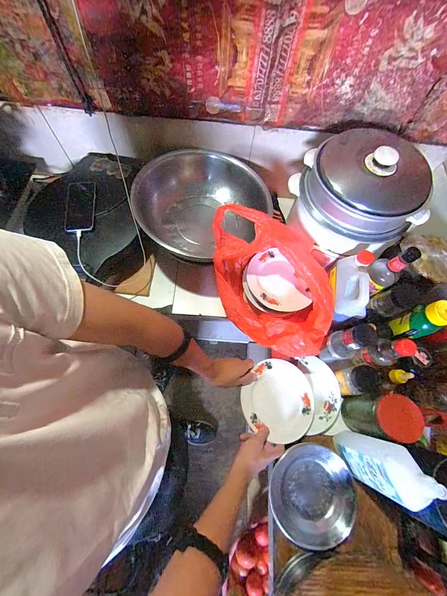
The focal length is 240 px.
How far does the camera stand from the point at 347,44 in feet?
1.70

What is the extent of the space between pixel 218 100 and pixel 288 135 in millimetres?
217

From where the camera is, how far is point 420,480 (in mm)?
398

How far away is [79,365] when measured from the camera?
310mm

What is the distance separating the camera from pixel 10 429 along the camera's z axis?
207 millimetres

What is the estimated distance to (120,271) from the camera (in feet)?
2.34

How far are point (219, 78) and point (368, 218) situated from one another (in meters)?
0.49

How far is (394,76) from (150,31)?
21.71 inches

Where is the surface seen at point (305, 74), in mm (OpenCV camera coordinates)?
(192, -522, 572)

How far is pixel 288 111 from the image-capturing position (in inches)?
25.35

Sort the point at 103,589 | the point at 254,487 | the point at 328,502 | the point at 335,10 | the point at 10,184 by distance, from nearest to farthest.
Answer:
the point at 103,589 → the point at 335,10 → the point at 328,502 → the point at 10,184 → the point at 254,487

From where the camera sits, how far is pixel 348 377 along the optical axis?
0.63 metres

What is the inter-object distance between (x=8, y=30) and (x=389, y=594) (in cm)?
137.7

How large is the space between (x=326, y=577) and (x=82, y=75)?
4.001 feet

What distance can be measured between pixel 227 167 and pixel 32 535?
0.85m

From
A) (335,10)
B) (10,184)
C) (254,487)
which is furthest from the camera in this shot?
(254,487)

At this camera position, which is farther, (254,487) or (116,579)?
(254,487)

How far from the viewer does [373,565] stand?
1.620 ft

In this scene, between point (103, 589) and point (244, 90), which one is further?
point (244, 90)

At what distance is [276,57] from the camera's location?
0.54m

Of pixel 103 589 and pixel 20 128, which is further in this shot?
pixel 20 128

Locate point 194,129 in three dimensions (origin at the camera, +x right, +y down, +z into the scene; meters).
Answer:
(-0.083, -0.485, 0.705)

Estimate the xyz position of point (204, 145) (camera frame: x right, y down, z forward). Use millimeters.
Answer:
(-59, -469, 753)
